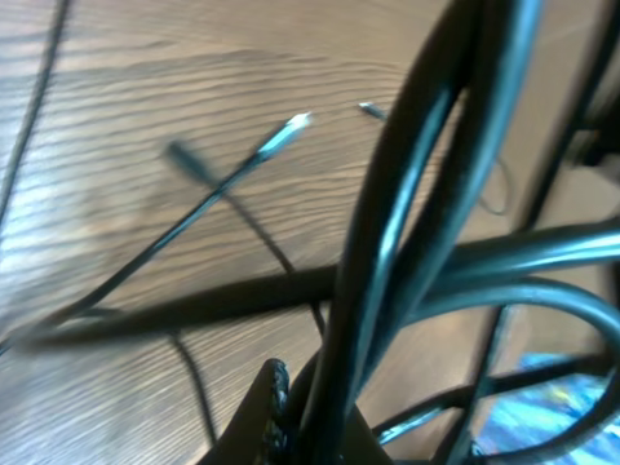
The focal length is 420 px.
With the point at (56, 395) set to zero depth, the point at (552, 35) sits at 509 mm.
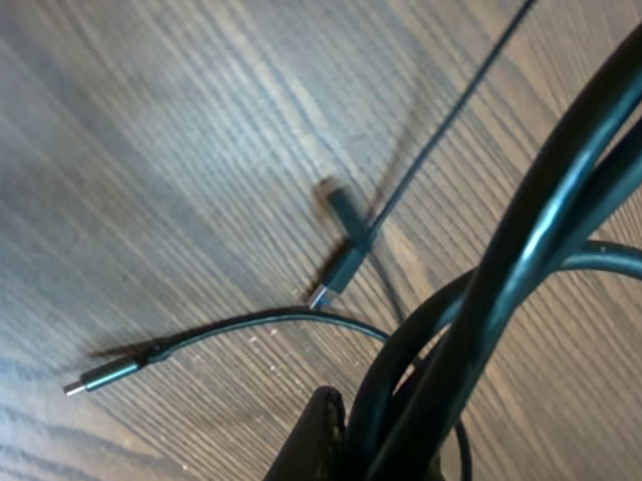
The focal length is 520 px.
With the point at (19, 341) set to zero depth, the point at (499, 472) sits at 129 mm.
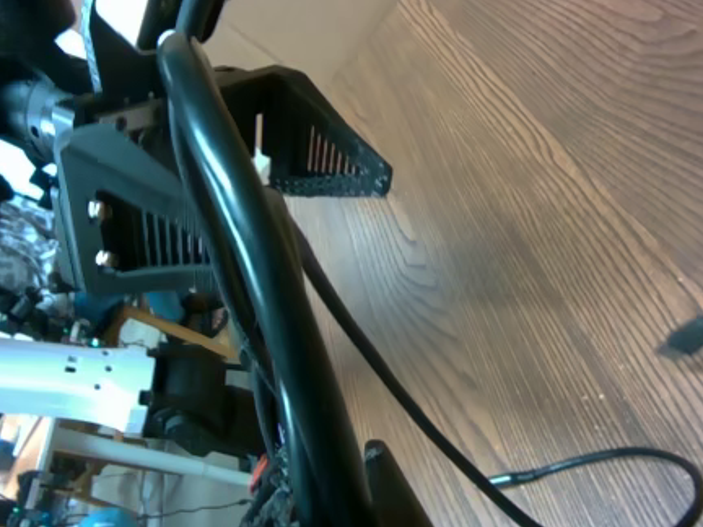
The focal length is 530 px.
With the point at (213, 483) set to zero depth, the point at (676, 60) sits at -1689 mm.
